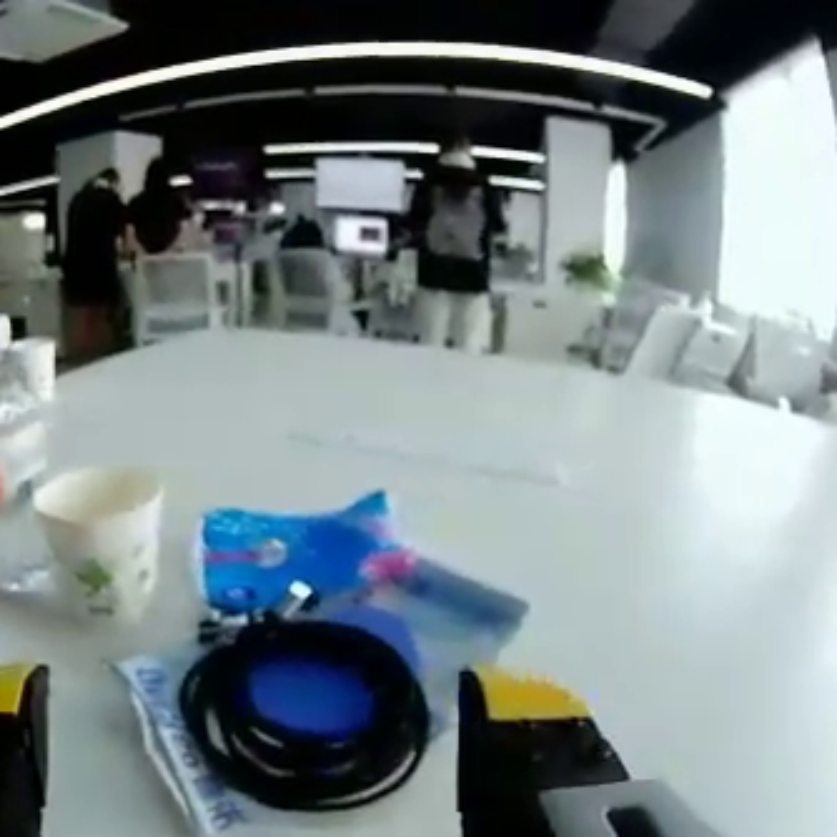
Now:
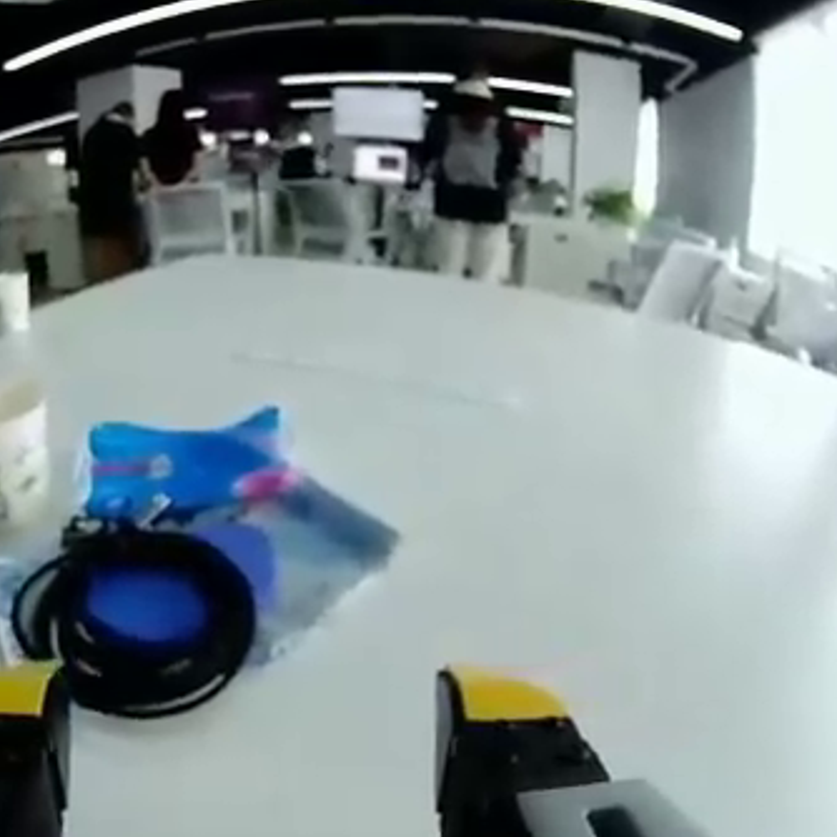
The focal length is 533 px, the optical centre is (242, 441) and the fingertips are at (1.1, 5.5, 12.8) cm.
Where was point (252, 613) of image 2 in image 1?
[422, 700]
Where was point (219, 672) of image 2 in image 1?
[401, 764]
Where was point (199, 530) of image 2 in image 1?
[339, 617]
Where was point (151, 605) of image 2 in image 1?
[316, 698]
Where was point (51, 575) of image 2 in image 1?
[199, 675]
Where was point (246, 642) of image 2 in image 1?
[423, 731]
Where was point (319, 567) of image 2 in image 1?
[461, 645]
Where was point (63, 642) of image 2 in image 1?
[238, 748]
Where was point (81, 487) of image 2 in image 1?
[199, 578]
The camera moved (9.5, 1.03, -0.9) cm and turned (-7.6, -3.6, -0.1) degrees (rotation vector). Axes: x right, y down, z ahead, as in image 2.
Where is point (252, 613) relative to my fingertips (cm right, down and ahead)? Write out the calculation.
In image 1: (422, 700)
Lens distortion: too large to triangulate
Depth ~ 23.6 cm
Right of the camera ~ 0.4 cm
Down from the camera ~ 7.9 cm
Offset = (right, down, depth) - fingertips = (0.4, 7.9, 23.6) - (1.1, 5.5, 12.8) = (-0.7, 2.4, 10.8) cm
Between the fingers? no
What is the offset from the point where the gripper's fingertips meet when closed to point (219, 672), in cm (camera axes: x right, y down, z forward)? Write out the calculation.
In image 1: (401, 764)
Lens distortion: too large to triangulate
Depth ~ 21.0 cm
Right of the camera ~ -1.0 cm
Down from the camera ~ 9.8 cm
Offset = (right, down, depth) - fingertips = (-1.0, 9.8, 21.0) - (1.1, 5.5, 12.8) = (-2.1, 4.3, 8.2) cm
Between the fingers? no
